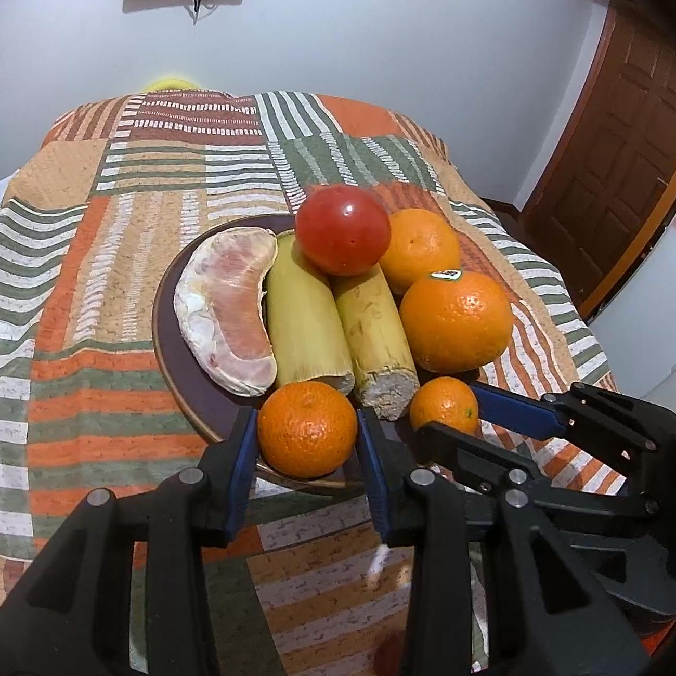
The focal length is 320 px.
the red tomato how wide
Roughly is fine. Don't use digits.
five centimetres
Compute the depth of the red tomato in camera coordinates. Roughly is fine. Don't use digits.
fourteen centimetres
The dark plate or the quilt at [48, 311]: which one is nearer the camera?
the dark plate
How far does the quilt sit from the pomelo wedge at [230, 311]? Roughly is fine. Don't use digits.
twelve centimetres
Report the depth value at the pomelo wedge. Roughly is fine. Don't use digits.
fifteen centimetres
